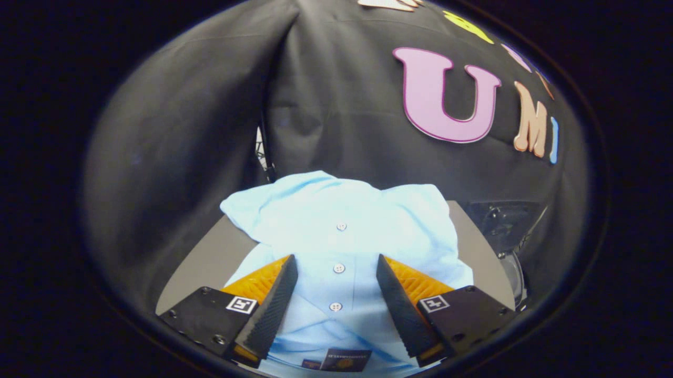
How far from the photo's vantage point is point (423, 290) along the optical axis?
84mm

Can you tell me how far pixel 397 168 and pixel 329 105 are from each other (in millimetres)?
231

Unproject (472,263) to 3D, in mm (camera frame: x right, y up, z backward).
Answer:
(163, -97, -151)

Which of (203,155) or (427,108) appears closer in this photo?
(203,155)

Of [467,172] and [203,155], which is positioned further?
[467,172]

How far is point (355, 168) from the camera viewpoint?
0.409m

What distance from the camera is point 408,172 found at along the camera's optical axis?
0.407 meters

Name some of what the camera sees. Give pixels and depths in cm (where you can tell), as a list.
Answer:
- light blue shirt (342,237)
- black cloth wall (336,104): 32.1 cm
- dark machine (502,223)
- grey table (210,262): 15.6 cm

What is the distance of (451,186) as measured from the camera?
0.415m

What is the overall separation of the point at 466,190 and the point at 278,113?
0.551 m

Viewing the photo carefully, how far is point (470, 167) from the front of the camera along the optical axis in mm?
374

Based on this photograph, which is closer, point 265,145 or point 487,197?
point 265,145

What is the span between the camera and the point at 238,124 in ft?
0.874

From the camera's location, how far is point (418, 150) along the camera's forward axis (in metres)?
0.372

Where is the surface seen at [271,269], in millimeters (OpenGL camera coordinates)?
(-53, -65, -114)

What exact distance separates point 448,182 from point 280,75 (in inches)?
20.37

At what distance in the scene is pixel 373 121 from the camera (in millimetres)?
345

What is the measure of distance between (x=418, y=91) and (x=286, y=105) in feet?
0.959
